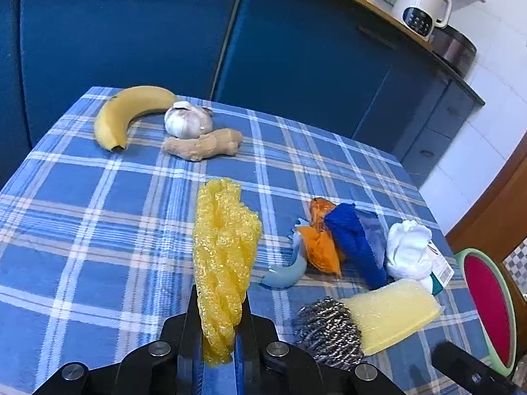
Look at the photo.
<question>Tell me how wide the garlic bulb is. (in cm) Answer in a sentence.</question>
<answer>Side to side, the width of the garlic bulb is about 5.3 centimeters.</answer>
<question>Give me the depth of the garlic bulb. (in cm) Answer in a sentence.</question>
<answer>The image puts the garlic bulb at a depth of 29.7 centimeters.</answer>
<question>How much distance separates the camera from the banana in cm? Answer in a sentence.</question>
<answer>From the viewpoint of this photo, the banana is 30.1 centimeters away.</answer>
